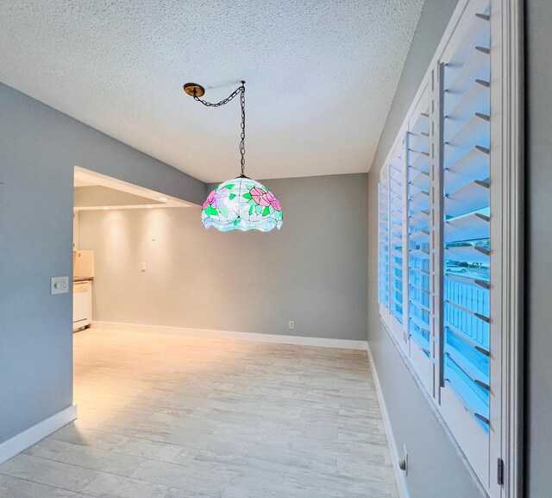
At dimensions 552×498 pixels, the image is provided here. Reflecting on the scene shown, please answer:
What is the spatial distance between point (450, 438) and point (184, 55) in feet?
6.91

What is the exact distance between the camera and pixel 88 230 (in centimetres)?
498

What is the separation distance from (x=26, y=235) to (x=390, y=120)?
288cm

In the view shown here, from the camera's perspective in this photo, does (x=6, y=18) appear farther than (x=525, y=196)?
Yes

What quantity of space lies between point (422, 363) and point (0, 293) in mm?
2607

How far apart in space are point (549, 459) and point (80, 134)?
317 centimetres

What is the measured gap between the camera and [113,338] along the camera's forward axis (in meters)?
4.40

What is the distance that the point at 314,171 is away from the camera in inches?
151

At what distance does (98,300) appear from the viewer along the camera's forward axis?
193 inches

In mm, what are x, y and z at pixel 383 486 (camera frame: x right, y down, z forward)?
(657, 1450, 1605)

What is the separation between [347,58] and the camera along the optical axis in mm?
1516

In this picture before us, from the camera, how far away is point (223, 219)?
170 cm

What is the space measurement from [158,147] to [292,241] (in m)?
2.25

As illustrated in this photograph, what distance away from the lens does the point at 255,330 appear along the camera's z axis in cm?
428

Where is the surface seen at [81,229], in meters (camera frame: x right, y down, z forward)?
(-3.72, -0.38, 5.02)

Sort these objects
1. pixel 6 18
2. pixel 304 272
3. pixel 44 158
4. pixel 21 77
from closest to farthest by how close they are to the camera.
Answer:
pixel 6 18, pixel 21 77, pixel 44 158, pixel 304 272

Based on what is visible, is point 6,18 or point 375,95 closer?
point 6,18

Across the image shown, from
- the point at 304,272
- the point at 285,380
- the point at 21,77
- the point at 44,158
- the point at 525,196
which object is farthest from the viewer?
the point at 304,272

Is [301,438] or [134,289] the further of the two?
[134,289]

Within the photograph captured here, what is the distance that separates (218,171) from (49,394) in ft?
9.87

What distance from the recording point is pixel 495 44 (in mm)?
568

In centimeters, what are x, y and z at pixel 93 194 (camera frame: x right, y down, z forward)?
(-311, -93, 448)

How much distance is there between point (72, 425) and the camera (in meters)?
2.19
